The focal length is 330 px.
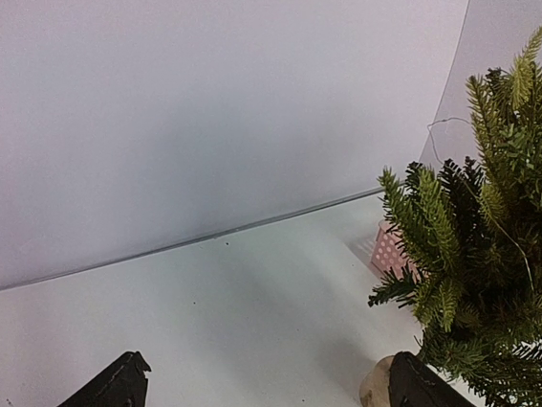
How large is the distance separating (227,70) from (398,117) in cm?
46.7

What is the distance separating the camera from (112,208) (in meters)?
0.454

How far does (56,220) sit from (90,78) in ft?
0.698

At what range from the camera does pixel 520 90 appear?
13.6cm

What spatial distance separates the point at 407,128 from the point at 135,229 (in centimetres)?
67.8

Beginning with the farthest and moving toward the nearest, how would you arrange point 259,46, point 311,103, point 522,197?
point 311,103
point 259,46
point 522,197

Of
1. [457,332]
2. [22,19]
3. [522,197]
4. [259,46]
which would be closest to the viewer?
[522,197]

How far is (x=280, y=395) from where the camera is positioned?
0.352 metres

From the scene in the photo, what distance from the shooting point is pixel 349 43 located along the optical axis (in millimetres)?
521

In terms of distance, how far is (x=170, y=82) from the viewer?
40.1 centimetres

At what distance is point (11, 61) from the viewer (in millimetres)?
266

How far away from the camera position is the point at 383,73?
2.004 feet

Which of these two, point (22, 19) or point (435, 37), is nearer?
point (22, 19)

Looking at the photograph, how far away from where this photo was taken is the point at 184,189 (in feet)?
1.679

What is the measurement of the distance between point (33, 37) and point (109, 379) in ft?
1.245

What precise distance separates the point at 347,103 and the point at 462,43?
421 mm

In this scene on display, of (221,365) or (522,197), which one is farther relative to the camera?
(221,365)

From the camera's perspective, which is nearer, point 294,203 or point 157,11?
point 157,11

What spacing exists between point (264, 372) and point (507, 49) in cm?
85.3

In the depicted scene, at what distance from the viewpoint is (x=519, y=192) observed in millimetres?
152

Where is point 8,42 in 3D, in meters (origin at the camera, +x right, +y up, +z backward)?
(-0.294, 0.180, -0.252)

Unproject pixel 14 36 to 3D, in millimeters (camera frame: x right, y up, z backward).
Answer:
(-286, 186, -253)

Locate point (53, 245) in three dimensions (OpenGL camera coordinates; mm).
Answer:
(-336, -64, -423)
